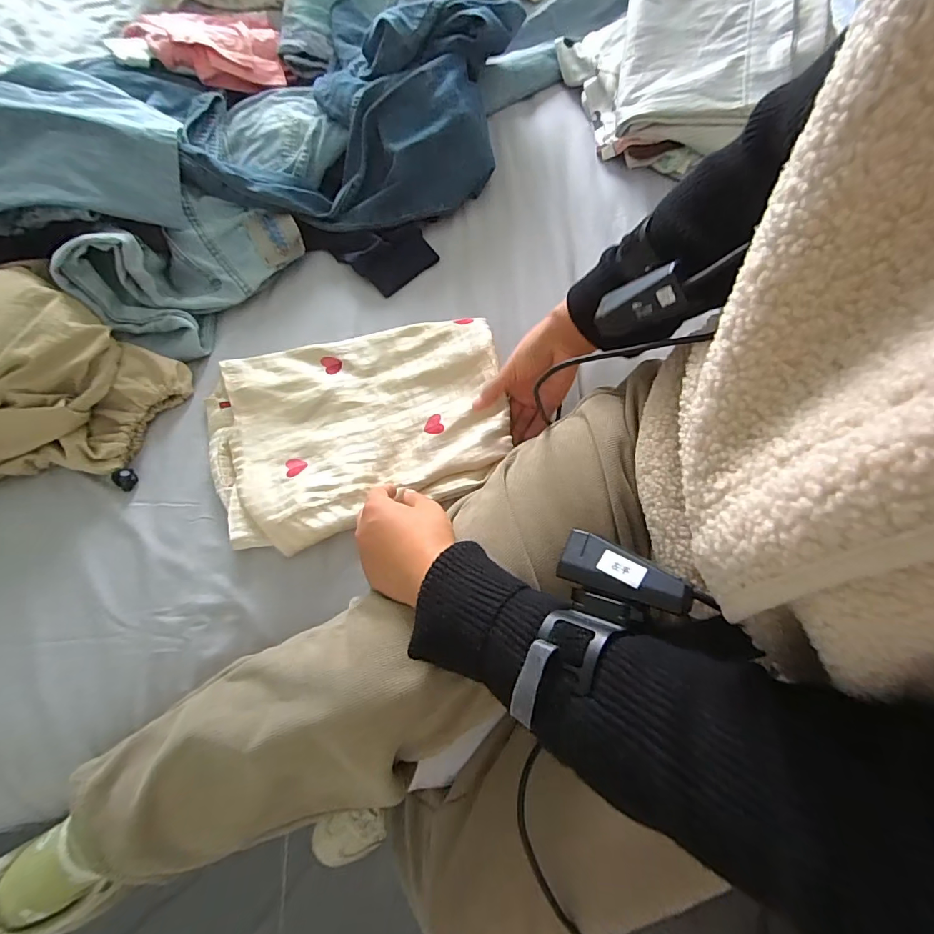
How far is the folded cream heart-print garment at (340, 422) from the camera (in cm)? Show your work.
Edge pixels: (211, 470), (507, 414)
Real size ≈ 32.5 cm
Size in the image = √((507 − 211)² + (470 − 414)²) = 301 px
Focal length ≈ 470 px
Distance from the camera = focal length × real size ÷ size in the image = 470 × 32.5 ÷ 301 = 50.7 cm
